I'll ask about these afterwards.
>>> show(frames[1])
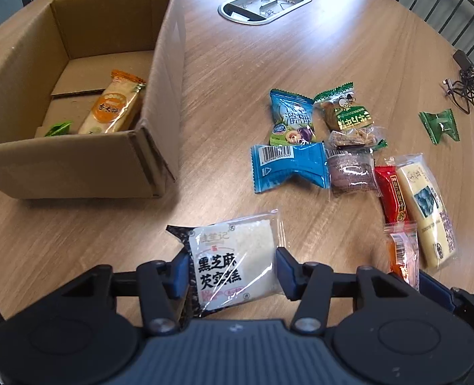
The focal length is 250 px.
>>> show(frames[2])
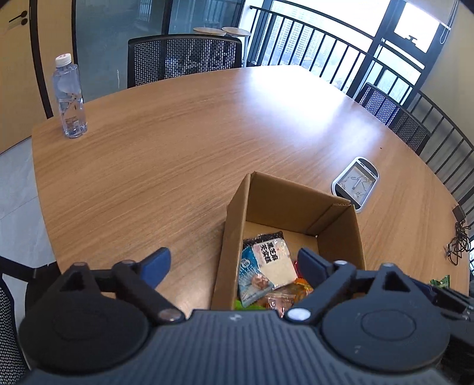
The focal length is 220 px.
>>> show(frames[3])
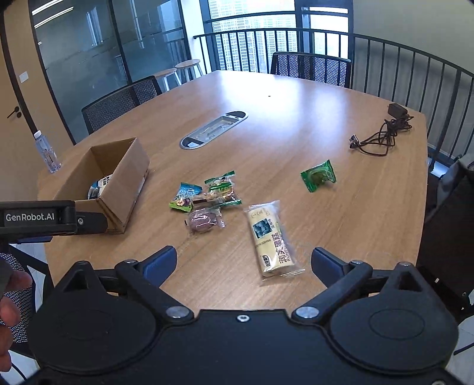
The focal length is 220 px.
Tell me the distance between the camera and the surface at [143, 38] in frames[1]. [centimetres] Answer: approximately 23.6 centimetres
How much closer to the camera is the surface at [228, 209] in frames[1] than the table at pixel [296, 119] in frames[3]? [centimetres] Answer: 41.4 centimetres
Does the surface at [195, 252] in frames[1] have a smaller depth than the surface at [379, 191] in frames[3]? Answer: yes
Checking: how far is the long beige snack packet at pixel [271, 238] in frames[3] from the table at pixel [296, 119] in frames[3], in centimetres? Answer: approximately 43.9 centimetres
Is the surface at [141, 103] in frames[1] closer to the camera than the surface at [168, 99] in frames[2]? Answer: yes
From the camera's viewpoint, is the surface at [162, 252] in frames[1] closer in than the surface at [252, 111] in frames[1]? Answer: yes
